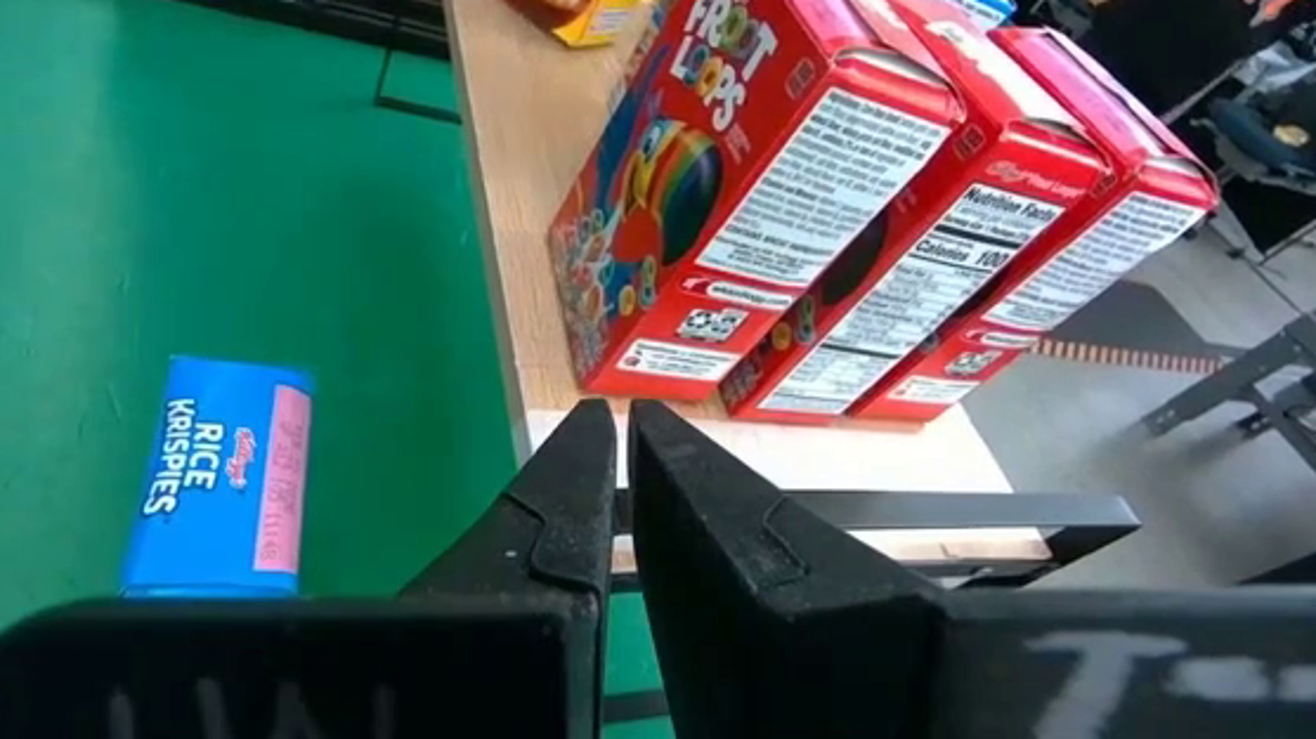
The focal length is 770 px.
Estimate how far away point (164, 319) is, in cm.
36.2
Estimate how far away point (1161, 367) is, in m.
2.632
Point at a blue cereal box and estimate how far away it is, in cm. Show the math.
Position in the image: (223, 489)
Edges: (148, 475), (303, 488)
Apparent span = √((303 − 148)² + (488 − 475)²) = 156 px
True span ≈ 3.8 cm
Distance from the camera = focal length × true span ÷ apparent span = 770 × 3.8 ÷ 156 = 18.8 cm
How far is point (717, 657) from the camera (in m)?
0.067
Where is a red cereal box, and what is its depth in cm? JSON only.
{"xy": [1158, 194], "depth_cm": 20.6}
